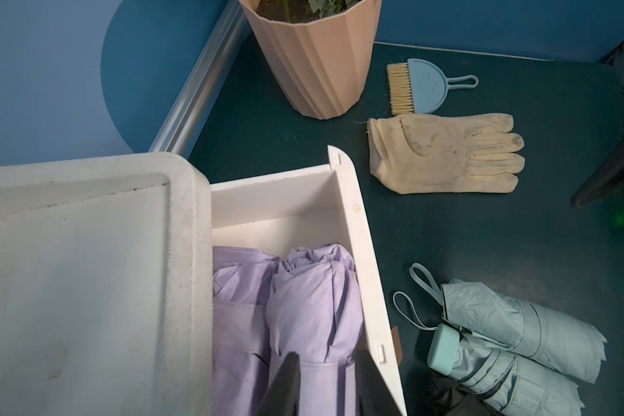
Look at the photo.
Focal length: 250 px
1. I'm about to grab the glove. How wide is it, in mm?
129 mm
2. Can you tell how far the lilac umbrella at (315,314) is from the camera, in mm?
152 mm
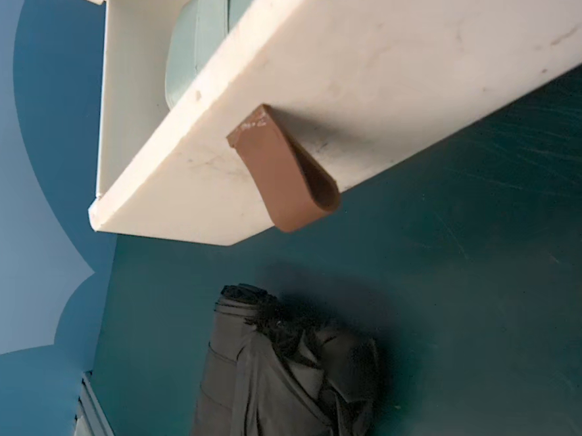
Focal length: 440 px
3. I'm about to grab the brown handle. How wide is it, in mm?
17 mm
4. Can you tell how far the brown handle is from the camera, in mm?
123 mm
